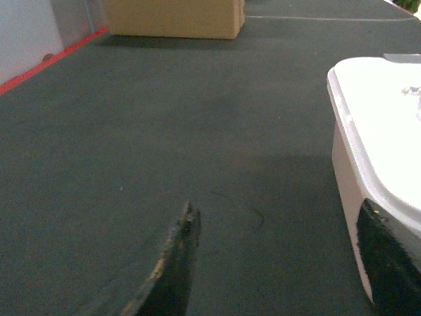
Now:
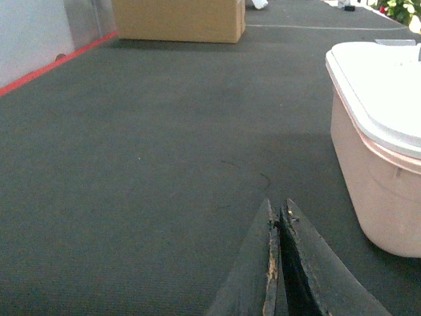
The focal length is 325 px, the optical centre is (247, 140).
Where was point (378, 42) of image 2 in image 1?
[387, 58]
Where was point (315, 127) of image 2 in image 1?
[315, 146]
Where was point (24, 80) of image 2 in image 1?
[7, 86]
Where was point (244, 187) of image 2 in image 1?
[234, 226]
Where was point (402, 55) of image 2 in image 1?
[413, 78]
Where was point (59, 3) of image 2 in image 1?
[44, 0]
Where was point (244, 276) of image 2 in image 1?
on the gripper
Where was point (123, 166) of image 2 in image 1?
[104, 198]
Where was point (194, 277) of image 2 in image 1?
out of view
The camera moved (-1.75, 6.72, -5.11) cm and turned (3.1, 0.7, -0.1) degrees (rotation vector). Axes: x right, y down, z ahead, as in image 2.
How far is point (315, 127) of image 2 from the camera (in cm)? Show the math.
In image 1: (315, 146)
Lens distortion: small
Without the rotation = (315, 146) rotated by (-3.1, -0.7, 0.1) degrees = (311, 164)
Disparity in y = 164 - 127 = 37 px
Pixels from centre = 164 - 140 = 24 px
Depth = (focal length * move down - pixels from centre * move ahead) / disparity = (325 * 6.72 - 24 * (-5.11)) / 37 = (2184 - (-122.64)) / 37 = 2306.64 / 37 = 62.3 cm
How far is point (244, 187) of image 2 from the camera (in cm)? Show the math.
In image 1: (234, 226)
Lens distortion: small
Without the rotation = (234, 226) rotated by (-3.1, -0.7, 0.1) degrees = (230, 245)
Disparity in y = 245 - 187 = 58 px
Pixels from centre = 245 - 140 = 105 px
Depth = (focal length * move down - pixels from centre * move ahead) / disparity = (325 * 6.72 - 105 * (-5.11)) / 58 = (2184 - (-536.55)) / 58 = 2720.55 / 58 = 46.9 cm
